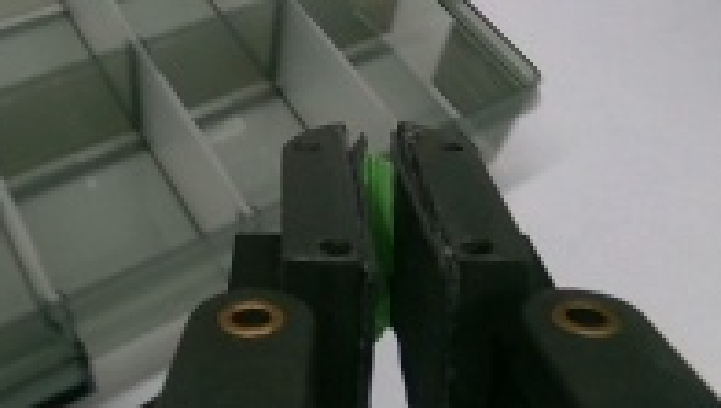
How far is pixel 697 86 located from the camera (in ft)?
0.989

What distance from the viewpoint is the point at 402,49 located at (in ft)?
0.913

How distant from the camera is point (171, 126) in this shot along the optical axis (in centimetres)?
21.3

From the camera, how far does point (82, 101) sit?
0.714 ft

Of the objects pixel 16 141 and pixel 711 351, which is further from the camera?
pixel 711 351

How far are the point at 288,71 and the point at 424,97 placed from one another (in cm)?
5.0

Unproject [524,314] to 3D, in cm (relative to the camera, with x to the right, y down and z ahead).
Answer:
(1.4, 1.0, 7.3)

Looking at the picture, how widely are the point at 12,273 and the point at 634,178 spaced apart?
0.643 feet

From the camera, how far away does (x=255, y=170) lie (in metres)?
0.247

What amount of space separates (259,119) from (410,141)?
166 mm

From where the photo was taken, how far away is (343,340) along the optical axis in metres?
0.078

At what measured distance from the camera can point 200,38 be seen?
228 mm

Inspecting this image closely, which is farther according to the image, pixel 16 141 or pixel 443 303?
pixel 16 141

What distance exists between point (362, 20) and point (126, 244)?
0.357ft

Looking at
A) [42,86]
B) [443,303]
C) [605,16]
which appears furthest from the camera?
[605,16]

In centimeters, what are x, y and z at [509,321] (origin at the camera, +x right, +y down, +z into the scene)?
(1.4, 1.1, 7.6)

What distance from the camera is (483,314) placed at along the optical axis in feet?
0.257

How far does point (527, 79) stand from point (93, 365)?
5.62 inches

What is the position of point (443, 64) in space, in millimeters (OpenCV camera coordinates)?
(26, -46, 263)

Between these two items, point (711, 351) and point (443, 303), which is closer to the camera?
point (443, 303)

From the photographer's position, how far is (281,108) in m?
0.261

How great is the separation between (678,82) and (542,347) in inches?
10.24

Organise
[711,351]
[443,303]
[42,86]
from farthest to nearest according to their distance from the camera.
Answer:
[711,351]
[42,86]
[443,303]
